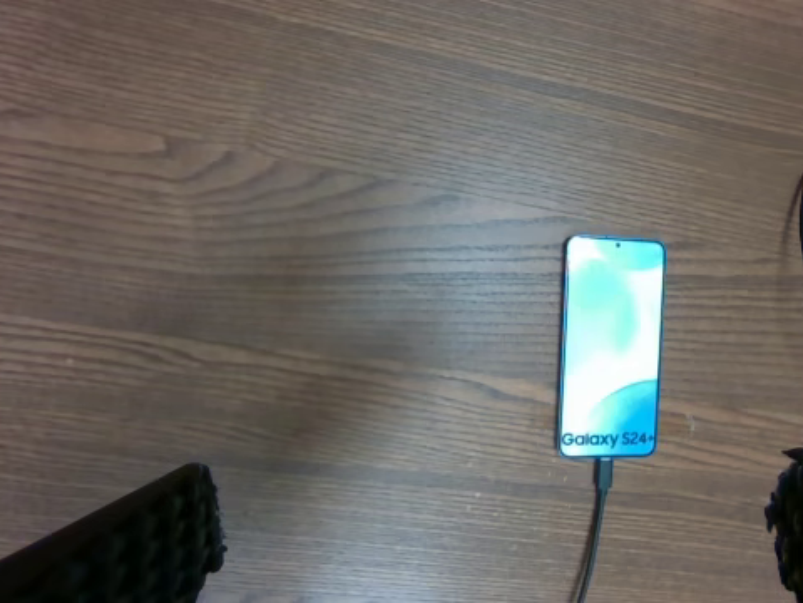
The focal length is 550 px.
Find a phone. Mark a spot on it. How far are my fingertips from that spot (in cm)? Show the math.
Where the fingertips would meet: pixel (475, 495), depth ≈ 9.5 cm
Phone: pixel (616, 267), depth ≈ 38.6 cm
Ahead = object depth - fingertip depth = 38.6 - 9.5 = 29.1 cm
Right of the fingertips ≈ 9.7 cm
Down from the fingertips ≈ -5.9 cm
Straight-line distance = √(ahead² + right² + down²) = √(29.1² + 9.7² + (-5.9)²) = 31.2 cm
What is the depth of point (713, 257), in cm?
41.0
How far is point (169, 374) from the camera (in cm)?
34.0
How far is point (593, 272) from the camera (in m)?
0.383
